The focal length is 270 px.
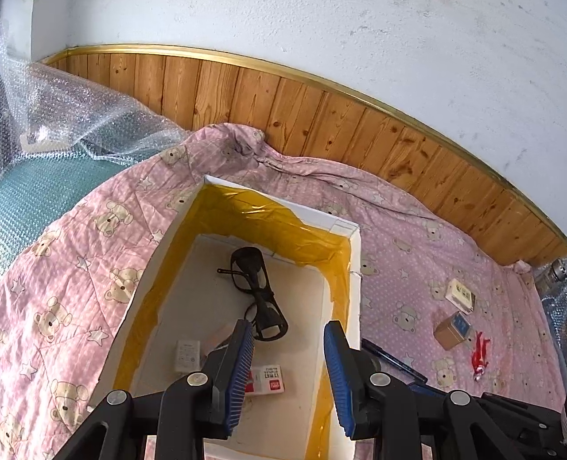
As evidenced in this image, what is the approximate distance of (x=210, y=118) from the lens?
1.931 ft

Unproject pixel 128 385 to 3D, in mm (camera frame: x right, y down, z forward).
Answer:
(-171, 163, 225)

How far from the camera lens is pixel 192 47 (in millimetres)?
477

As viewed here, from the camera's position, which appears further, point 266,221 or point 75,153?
point 75,153

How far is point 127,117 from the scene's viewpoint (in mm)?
502

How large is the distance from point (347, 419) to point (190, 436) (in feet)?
0.150

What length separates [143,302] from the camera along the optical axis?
248 millimetres

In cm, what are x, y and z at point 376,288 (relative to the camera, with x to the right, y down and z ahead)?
(16.7, 10.2, 46.0)

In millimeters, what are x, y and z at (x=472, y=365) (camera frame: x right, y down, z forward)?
(372, 254, 387)

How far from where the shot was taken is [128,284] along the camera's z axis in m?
0.329

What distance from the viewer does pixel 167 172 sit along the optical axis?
0.467m

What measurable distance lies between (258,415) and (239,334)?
0.243 m

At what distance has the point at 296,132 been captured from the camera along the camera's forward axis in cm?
57.8

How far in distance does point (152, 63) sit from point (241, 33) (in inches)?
8.90

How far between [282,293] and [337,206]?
237 mm

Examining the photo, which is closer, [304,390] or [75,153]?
[304,390]

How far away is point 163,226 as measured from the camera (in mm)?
403

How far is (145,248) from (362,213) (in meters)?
0.435

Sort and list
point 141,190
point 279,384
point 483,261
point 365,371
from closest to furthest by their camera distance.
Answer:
point 365,371, point 279,384, point 141,190, point 483,261

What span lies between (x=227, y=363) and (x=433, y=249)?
2.047 ft

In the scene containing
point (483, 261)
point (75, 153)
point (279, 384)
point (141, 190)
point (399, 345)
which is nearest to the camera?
point (279, 384)

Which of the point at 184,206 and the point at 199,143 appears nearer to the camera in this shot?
the point at 184,206

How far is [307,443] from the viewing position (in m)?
0.252
